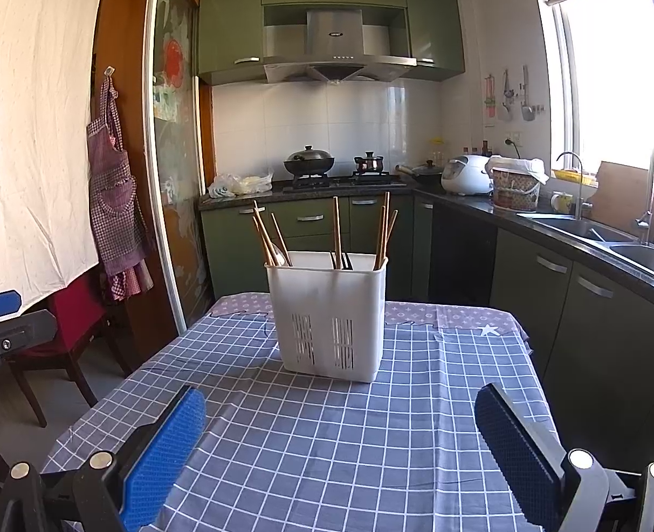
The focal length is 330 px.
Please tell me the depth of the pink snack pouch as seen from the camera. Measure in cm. This photo doesn't show any pink snack pouch.
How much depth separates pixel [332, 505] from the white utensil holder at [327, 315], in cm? It's 15.2 centimeters farther away.
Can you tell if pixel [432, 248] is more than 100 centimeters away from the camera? yes
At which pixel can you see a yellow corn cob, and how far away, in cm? The camera can't see the yellow corn cob from here.
